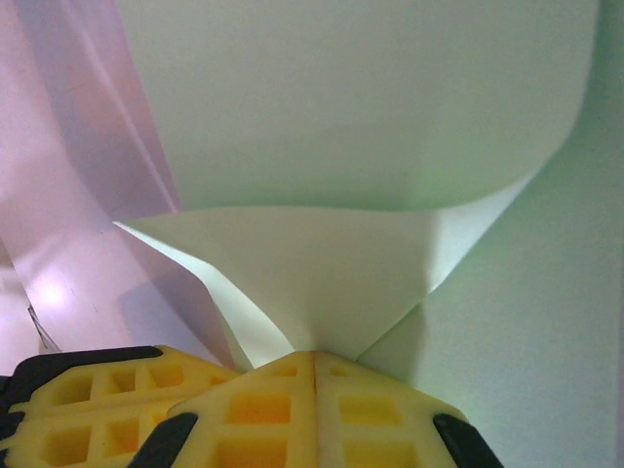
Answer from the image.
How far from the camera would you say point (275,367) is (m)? approx. 0.082 m
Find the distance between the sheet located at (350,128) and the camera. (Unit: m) approx. 0.059 m
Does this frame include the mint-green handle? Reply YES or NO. NO
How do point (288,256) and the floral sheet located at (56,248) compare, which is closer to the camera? can't see any floral sheet
